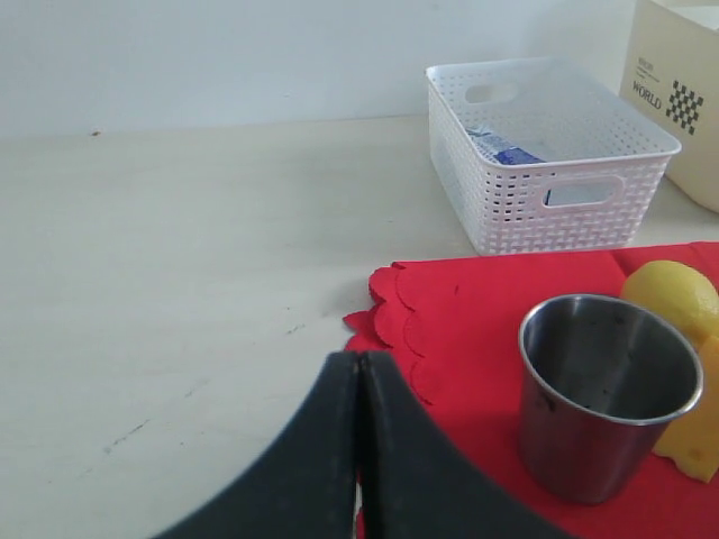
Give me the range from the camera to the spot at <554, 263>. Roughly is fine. Somewhere near 16 in.
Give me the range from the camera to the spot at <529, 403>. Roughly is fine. Somewhere near 10 in.
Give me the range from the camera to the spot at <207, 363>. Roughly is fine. Somewhere near 14 in.
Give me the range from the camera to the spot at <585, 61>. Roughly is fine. Somewhere near 26 in.
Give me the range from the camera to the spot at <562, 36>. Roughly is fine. Somewhere near 25 in.
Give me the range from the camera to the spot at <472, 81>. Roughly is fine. Somewhere near 22 in.
